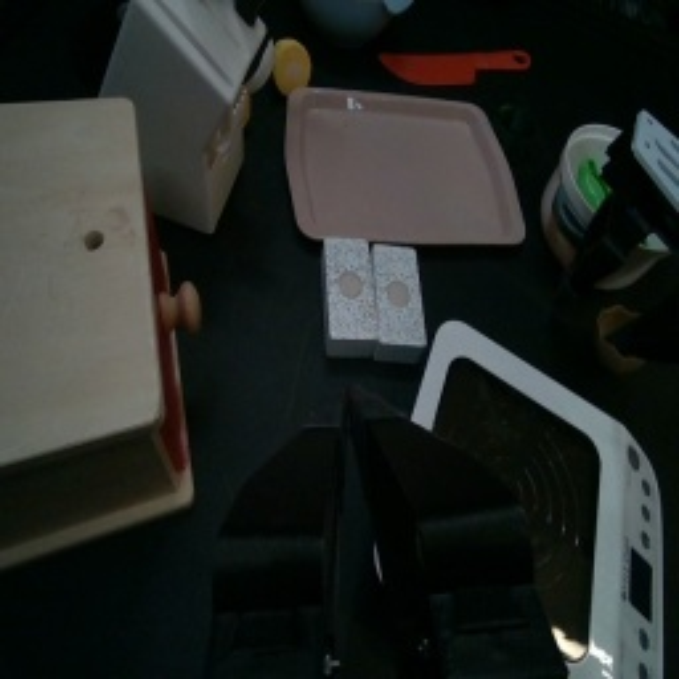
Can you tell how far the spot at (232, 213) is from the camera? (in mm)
385 millimetres
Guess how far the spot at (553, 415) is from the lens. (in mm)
305 millimetres
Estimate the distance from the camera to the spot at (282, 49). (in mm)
448 millimetres
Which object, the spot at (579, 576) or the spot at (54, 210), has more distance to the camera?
The spot at (579, 576)
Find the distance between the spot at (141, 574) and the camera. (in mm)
259 millimetres
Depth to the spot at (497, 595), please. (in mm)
70 millimetres
